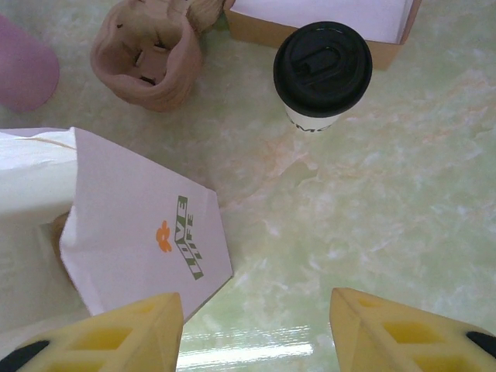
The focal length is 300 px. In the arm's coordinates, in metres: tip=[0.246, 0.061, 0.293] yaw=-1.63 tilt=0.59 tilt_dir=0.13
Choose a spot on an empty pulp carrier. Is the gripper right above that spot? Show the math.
Empty pulp carrier: pixel (148, 58)
Spot straight below the gripper: (284, 248)
Offset right in the picture: about -0.153 m
Offset up in the picture: about 0.232 m
Picture right, in the arm's axes = (cos(yaw), sin(yaw)) = (cos(-1.63), sin(-1.63)) = (-0.059, -0.998)
Picture up, in the arm's axes = (-sin(yaw), cos(yaw)) = (0.998, -0.059)
Move = offset right * picture right + offset up * picture up = -0.153 * (-0.059, -0.998) + 0.232 * (0.998, -0.059) = (0.241, 0.139) m
New position = tip + move = (0.246, 0.061) + (0.241, 0.139) = (0.487, 0.200) m
Distance to move = sqrt(0.241^2 + 0.139^2) = 0.278 m
Lined up (within 0.02 m)? 0.278 >= 0.02, so no
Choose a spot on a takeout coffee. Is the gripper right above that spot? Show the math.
Takeout coffee: pixel (323, 74)
Spot straight below the gripper: (284, 248)
Offset right in the picture: about 0.044 m
Offset up in the picture: about 0.155 m
Picture right, in the arm's axes = (cos(yaw), sin(yaw)) = (cos(-1.63), sin(-1.63)) = (-0.059, -0.998)
Picture up, in the arm's axes = (-sin(yaw), cos(yaw)) = (0.998, -0.059)
Move = offset right * picture right + offset up * picture up = 0.044 * (-0.059, -0.998) + 0.155 * (0.998, -0.059) = (0.152, -0.053) m
New position = tip + move = (0.246, 0.061) + (0.152, -0.053) = (0.398, 0.008) m
Distance to move = sqrt(0.152^2 + (-0.053)^2) = 0.161 m
Lined up (within 0.02 m)? 0.161 >= 0.02, so no
